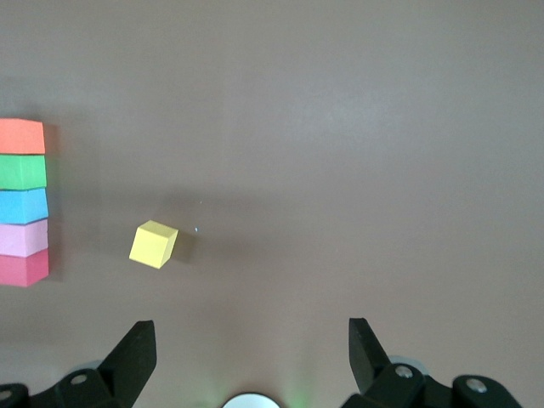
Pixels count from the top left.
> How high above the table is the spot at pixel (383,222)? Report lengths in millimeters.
about 0 mm
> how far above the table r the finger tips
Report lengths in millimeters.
about 477 mm
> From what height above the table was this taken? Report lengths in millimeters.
about 627 mm
